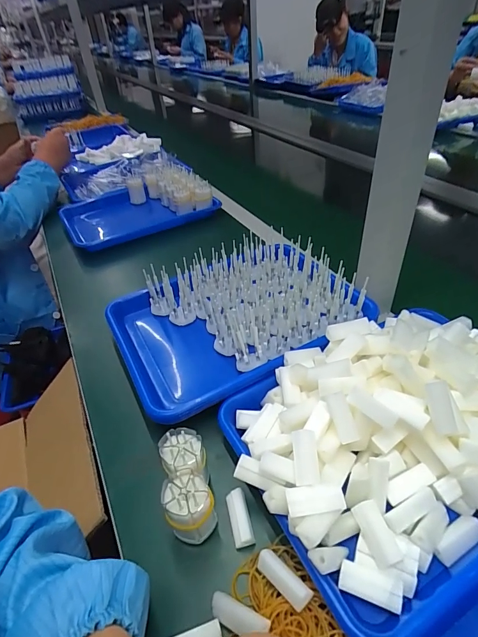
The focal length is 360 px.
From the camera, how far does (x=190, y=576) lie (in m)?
0.318

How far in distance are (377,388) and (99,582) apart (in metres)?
0.271

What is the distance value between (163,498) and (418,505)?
213 mm

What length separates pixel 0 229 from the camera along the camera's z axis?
81.8 cm

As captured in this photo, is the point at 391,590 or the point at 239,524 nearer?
the point at 391,590

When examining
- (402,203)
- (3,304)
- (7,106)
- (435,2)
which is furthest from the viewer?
(7,106)

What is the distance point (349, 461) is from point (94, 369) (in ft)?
1.758

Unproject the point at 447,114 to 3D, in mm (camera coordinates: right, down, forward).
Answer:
(720, -705, 1259)

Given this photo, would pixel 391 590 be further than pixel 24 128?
No

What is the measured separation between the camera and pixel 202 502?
30.2 centimetres

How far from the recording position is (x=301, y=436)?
324 millimetres

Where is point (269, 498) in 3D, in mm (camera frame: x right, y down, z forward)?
(25, 150, 304)

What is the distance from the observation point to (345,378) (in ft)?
1.154

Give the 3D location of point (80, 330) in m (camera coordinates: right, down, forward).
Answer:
(-0.313, 0.025, 0.721)

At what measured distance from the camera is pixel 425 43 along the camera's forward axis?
1.081 feet

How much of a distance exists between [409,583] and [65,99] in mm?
2345

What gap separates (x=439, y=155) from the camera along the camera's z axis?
1313mm

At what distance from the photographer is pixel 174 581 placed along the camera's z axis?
315 millimetres

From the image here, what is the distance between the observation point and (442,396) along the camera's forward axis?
0.315 metres

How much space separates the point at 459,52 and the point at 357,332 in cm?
174.7

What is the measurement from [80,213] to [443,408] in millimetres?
880

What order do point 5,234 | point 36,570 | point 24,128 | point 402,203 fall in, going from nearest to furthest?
point 36,570, point 402,203, point 5,234, point 24,128

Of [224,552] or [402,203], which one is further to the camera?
[402,203]
